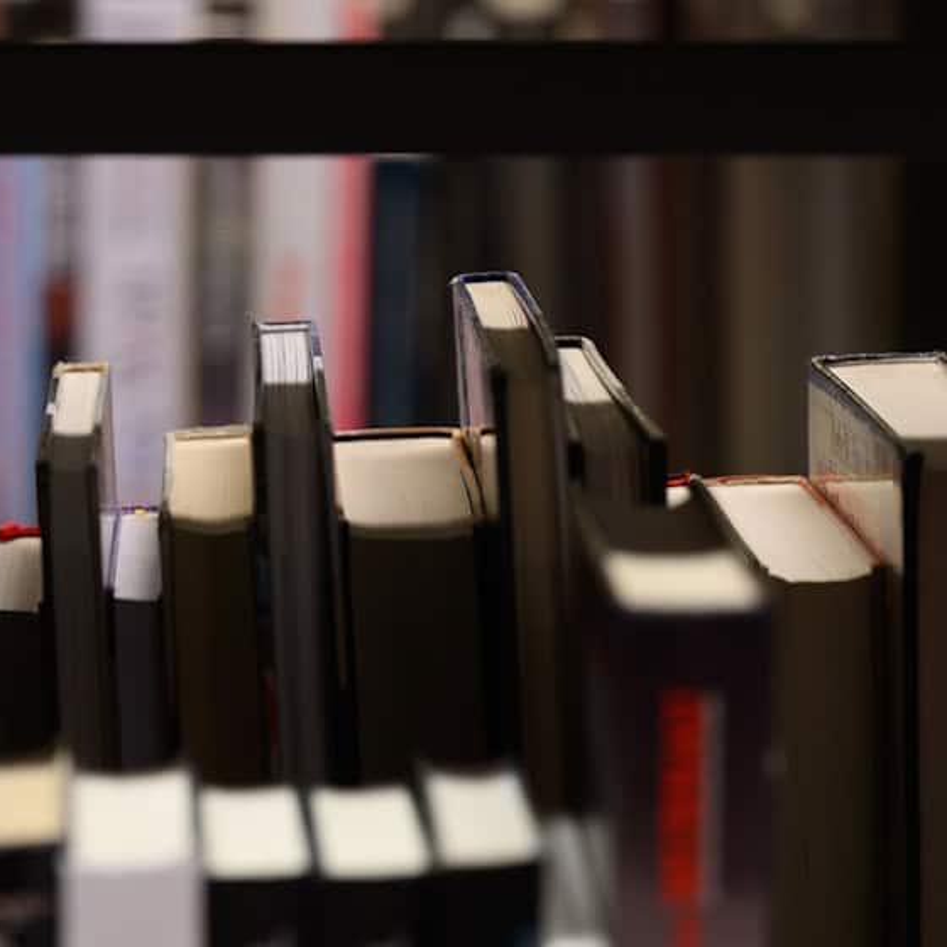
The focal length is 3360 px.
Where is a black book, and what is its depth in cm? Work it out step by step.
Pixel: (528, 511)
Edge pixels: (498, 273), (563, 805)
Span in pixels = sqrt((563 - 498)**2 + (805 - 273)**2) = 536 px
Physical span ~ 19.2 cm
Distance = focal length * physical span / span in pixels = 3360 * 19.2 / 536 = 120.4 cm
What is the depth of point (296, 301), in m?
1.856
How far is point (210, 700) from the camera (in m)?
1.238
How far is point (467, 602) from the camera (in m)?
1.221
